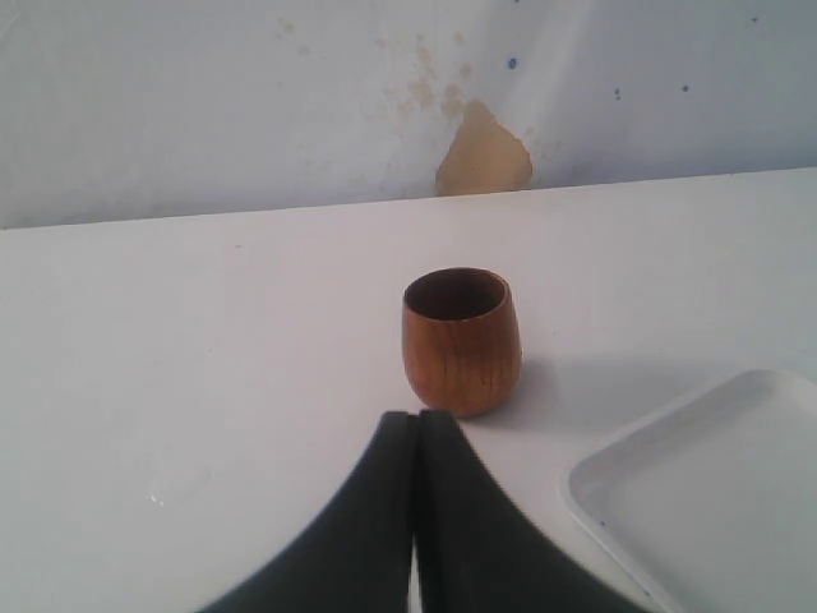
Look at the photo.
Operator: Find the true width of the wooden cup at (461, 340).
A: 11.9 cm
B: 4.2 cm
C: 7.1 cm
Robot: C
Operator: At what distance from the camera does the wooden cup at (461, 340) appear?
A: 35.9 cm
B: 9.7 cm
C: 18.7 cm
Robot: A
